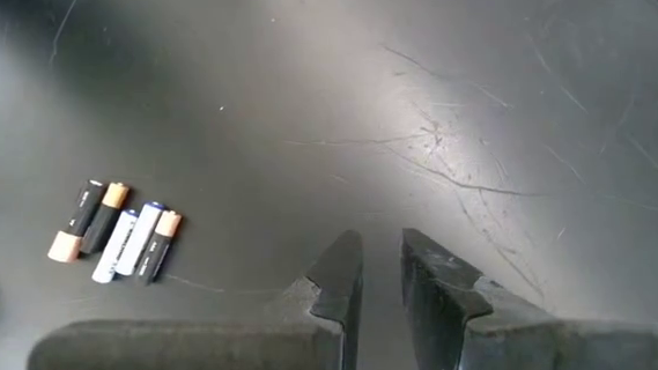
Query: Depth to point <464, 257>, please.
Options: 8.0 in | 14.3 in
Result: 8.0 in
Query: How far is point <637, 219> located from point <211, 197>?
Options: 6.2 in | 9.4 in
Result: 9.4 in
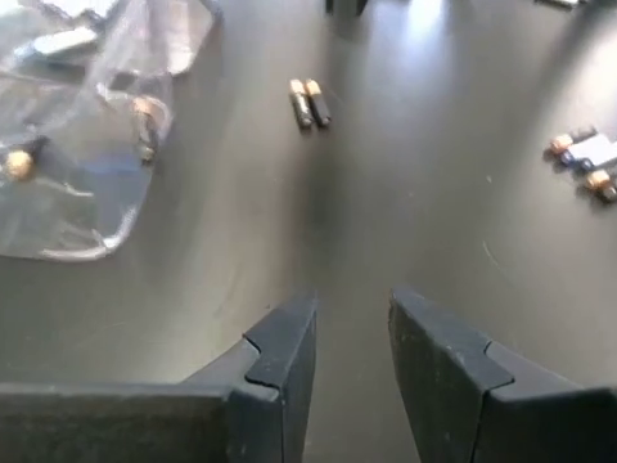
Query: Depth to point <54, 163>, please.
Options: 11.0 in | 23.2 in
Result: 11.0 in
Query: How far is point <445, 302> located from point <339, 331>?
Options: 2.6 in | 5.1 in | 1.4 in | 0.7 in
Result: 2.6 in
